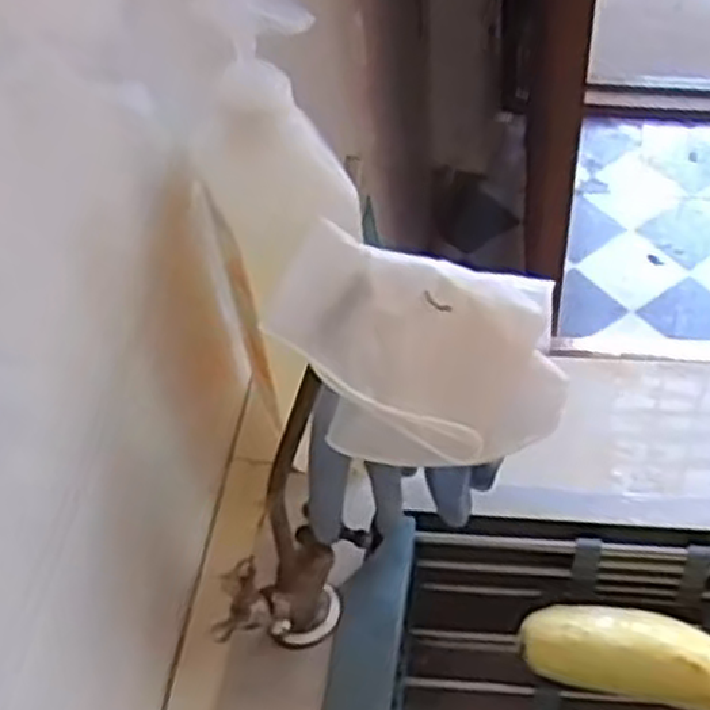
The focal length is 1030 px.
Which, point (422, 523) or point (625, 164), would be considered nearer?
point (422, 523)

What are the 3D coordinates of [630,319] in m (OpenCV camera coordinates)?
(0.447, -0.059, 1.645)

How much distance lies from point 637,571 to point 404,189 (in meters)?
1.214

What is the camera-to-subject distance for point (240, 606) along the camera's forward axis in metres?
0.561

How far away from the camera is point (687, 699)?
0.601 meters

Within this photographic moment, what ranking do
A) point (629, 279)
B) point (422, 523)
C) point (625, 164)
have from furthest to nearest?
point (625, 164) > point (629, 279) > point (422, 523)

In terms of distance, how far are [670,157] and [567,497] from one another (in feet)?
4.569

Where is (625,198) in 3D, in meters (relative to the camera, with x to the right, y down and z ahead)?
(0.484, -0.279, 1.835)

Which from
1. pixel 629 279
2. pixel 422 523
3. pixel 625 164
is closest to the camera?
pixel 422 523

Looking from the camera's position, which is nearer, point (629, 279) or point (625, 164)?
point (629, 279)

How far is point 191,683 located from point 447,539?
0.179 m

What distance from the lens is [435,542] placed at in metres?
0.655

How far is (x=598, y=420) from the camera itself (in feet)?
2.237

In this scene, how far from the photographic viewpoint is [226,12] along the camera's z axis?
50.5 centimetres

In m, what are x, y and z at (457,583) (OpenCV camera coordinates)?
(0.069, 0.155, 0.690)

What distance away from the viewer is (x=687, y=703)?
602 millimetres

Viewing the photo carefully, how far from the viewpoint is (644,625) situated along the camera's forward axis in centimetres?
62.0

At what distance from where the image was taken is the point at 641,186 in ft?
6.077

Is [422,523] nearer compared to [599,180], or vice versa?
[422,523]

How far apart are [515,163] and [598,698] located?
1.406 metres

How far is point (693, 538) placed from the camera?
631 millimetres

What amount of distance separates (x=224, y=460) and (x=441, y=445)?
273 mm

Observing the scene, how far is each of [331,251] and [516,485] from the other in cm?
25.8
